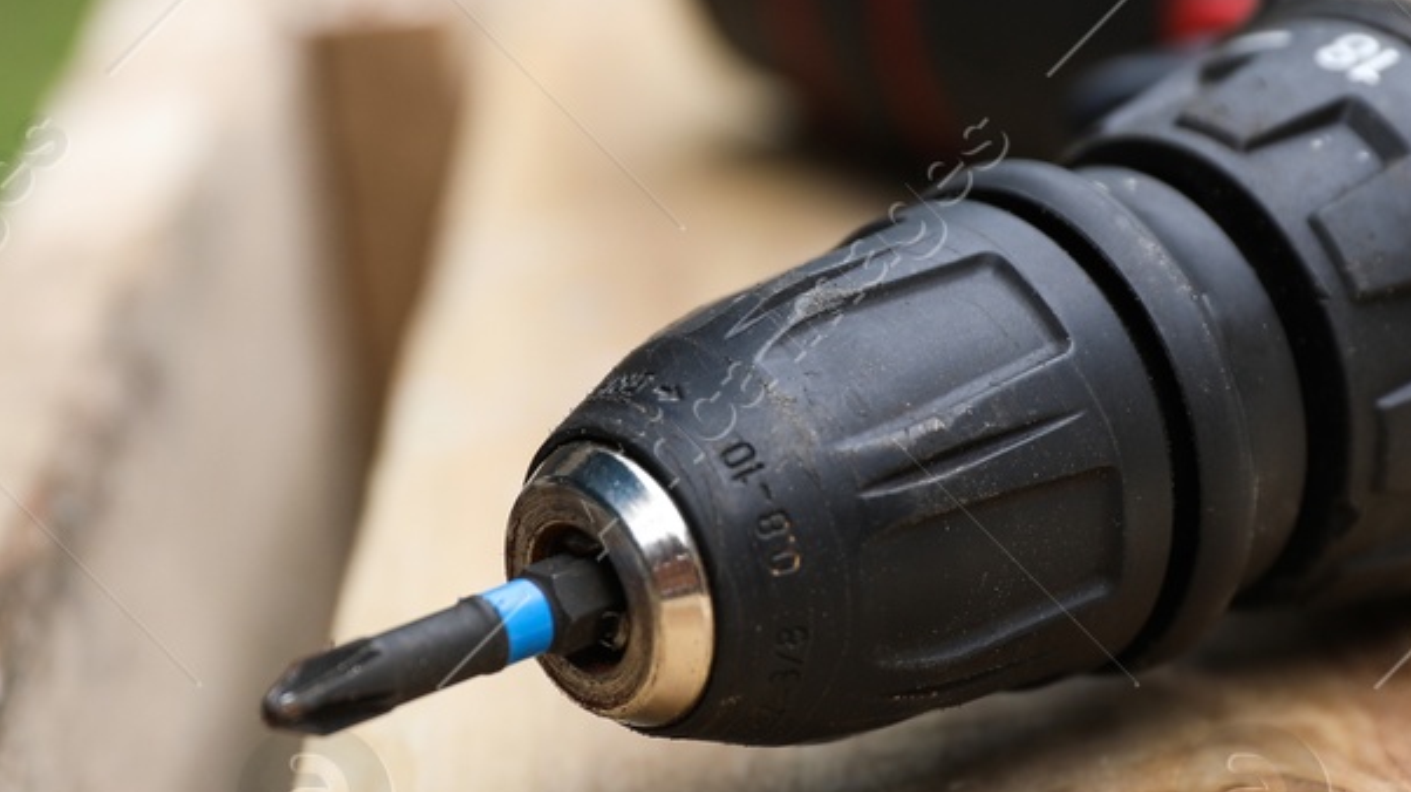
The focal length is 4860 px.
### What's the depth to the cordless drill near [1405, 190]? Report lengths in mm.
382 millimeters

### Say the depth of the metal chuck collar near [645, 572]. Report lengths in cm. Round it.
36 centimeters

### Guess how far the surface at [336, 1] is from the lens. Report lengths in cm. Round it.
52 centimeters

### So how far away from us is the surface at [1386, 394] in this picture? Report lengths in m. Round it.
0.38 meters

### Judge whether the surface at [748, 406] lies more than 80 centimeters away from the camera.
Nope

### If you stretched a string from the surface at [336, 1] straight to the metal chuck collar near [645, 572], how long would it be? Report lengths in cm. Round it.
18 centimeters

